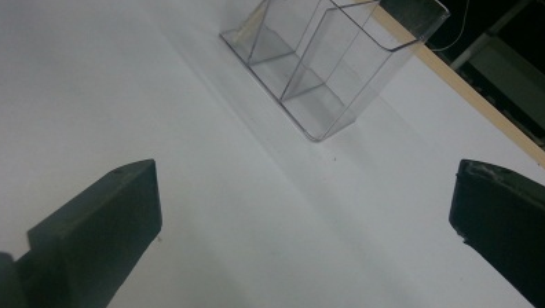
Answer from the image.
Work out how far the spot at pixel x=335, y=138 is from the organizer at x=370, y=74. Reply in plain English. Straight-line distance, the spot at pixel x=335, y=138 to the organizer at x=370, y=74: 2.8 inches.
What's the spatial distance between the spot at pixel x=255, y=190 and the spot at pixel x=419, y=209? Use a full sentence. As the crow flies, the spot at pixel x=255, y=190 to the spot at pixel x=419, y=209 is 4.9 inches.
need distance the spot at pixel x=497, y=248 to the spot at pixel x=248, y=253
Use a full sentence. A string stretched from the spot at pixel x=497, y=248 to the spot at pixel x=248, y=253 would measure 4.5 inches.
is the organizer at x=370, y=74 behind the spot at pixel x=497, y=248 depth-wise yes
How far back from the lens is the spot at pixel x=335, y=138? Use a full sentence. Seen from the camera, the spot at pixel x=335, y=138 lies at a depth of 9.0 inches.
What's the distance to the spot at pixel x=255, y=190 from the camera position? Use a full sentence. The z-distance from the camera to the spot at pixel x=255, y=190 is 7.1 inches.
